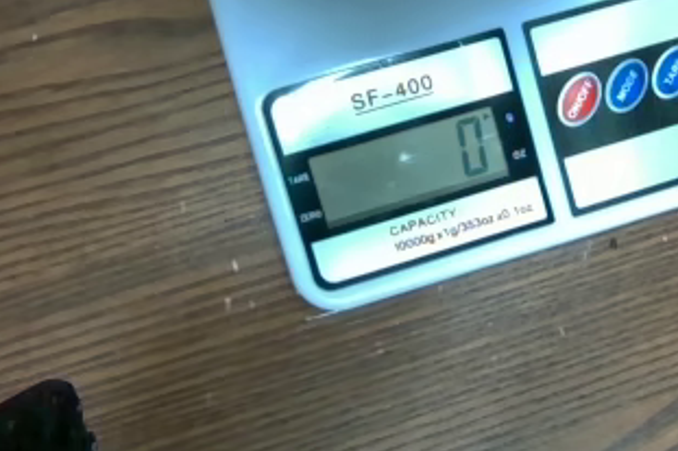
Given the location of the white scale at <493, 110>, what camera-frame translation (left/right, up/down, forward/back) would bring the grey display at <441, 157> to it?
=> 1.4 cm to the right, 1.3 cm up and 0.1 cm forward
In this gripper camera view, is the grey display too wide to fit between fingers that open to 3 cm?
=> No
